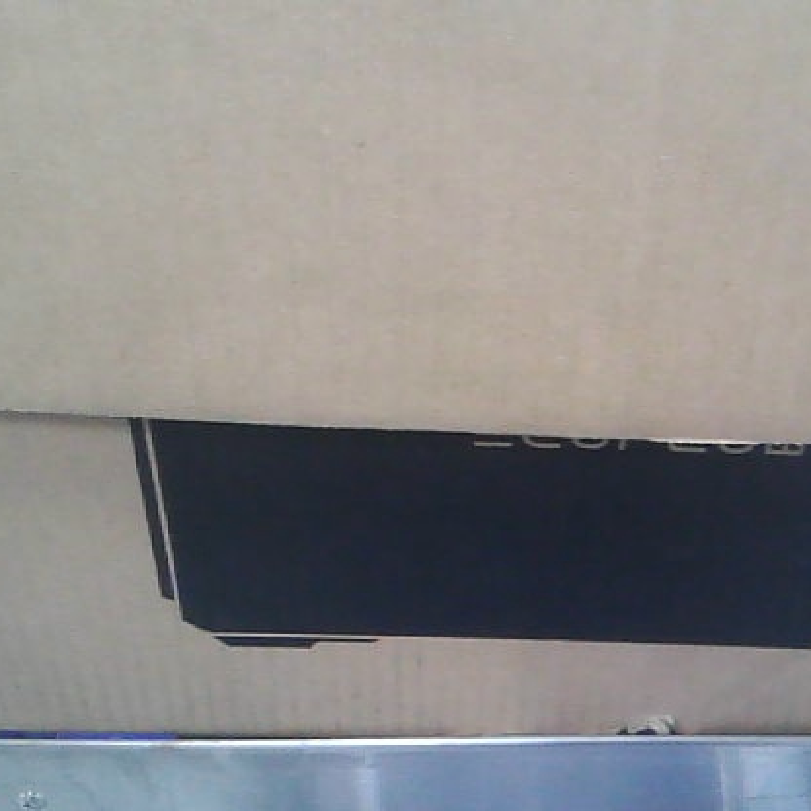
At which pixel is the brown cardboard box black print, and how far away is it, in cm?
(338, 433), 24.0 cm
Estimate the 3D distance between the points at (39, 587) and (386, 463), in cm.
10.5
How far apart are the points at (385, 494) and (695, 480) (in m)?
0.080
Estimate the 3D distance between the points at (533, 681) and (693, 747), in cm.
5.5
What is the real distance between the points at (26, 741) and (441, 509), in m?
0.155
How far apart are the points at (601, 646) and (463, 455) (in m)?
0.074
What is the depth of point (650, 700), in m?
0.286
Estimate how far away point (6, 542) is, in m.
0.256
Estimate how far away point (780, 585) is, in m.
0.265
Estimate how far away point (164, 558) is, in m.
0.259
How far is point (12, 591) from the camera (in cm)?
26.4
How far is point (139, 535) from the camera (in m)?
0.255
